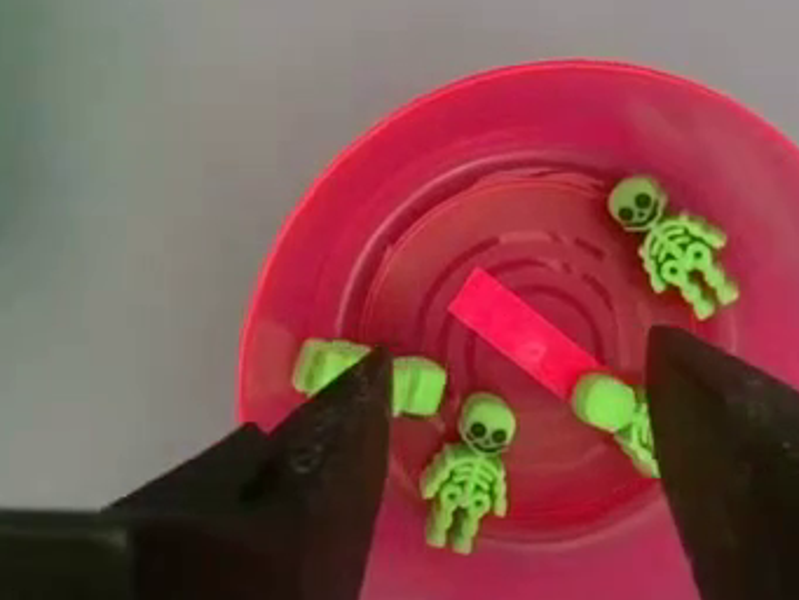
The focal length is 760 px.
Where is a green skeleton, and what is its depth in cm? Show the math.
Position in the image: (465, 483)
Edge pixels: (458, 551), (473, 394)
Apparent span = √((473 - 458)² + (551 - 394)²) = 158 px
True span ≈ 3.4 cm
Depth = focal length × true span / apparent span = 760 × 3.4 / 158 = 16.4 cm
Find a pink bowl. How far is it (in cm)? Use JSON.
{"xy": [465, 191], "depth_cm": 17.2}
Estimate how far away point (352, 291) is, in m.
0.168
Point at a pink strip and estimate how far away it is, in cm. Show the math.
Position in the image: (486, 305)
Edge pixels: (462, 288), (576, 377)
Apparent span = √((576 - 462)² + (377 - 288)²) = 145 px
True span ≈ 3.3 cm
Depth = focal length × true span / apparent span = 760 × 3.3 / 145 = 17.3 cm
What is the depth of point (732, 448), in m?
0.078
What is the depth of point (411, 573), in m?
0.160
